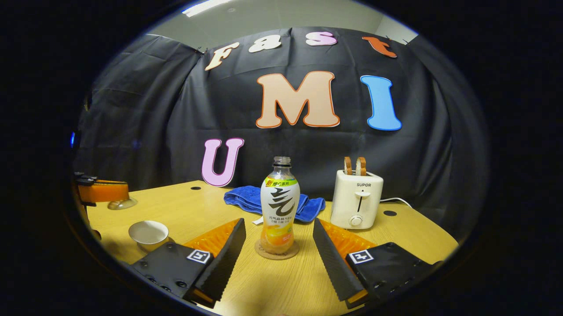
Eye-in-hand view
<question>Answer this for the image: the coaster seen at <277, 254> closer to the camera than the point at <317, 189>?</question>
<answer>Yes.</answer>
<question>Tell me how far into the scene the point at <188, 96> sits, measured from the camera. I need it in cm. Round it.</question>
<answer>81 centimeters or so.</answer>
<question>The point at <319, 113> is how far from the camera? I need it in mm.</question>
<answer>Around 563 millimeters.</answer>
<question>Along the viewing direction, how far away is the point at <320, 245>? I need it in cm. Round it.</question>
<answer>11 centimeters, roughly.</answer>
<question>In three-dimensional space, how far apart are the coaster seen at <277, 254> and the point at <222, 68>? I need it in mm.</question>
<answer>They're about 1168 millimeters apart.</answer>
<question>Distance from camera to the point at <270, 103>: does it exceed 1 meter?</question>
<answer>No.</answer>
